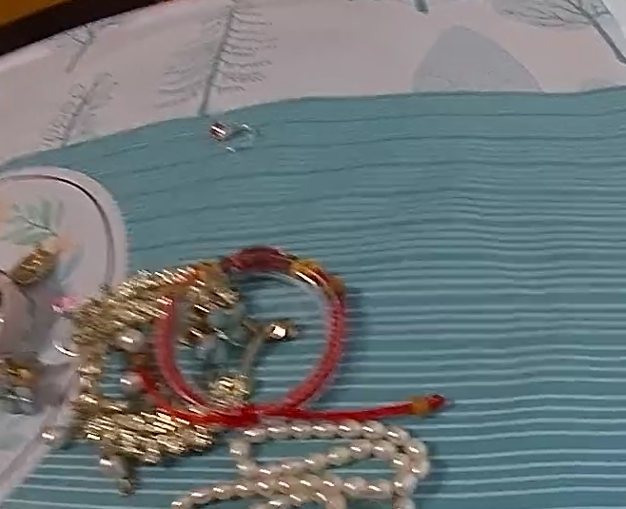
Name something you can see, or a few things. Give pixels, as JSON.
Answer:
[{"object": "white pearl necklace", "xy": [296, 479]}, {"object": "small ring", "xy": [234, 134]}]

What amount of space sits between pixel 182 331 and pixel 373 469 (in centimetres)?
7.9

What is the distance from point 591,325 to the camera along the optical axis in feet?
0.546

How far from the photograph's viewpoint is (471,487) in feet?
0.458

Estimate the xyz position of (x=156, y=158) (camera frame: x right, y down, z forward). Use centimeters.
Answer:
(-7.0, -4.6, 25.8)

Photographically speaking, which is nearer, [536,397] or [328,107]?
[536,397]

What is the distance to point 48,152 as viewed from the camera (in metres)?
0.286

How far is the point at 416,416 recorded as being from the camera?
156mm

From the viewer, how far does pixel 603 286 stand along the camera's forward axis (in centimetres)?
17.5

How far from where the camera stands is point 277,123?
25.8 cm

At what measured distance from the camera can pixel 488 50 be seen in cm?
27.8

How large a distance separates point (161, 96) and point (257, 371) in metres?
0.184

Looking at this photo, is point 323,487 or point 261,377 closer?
point 323,487

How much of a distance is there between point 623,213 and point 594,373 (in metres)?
0.072

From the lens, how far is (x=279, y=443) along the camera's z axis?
0.516 feet

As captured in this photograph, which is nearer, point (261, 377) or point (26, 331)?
point (261, 377)

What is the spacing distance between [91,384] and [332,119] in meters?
0.149

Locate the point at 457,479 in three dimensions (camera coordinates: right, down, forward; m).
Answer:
(0.039, 0.058, 0.142)
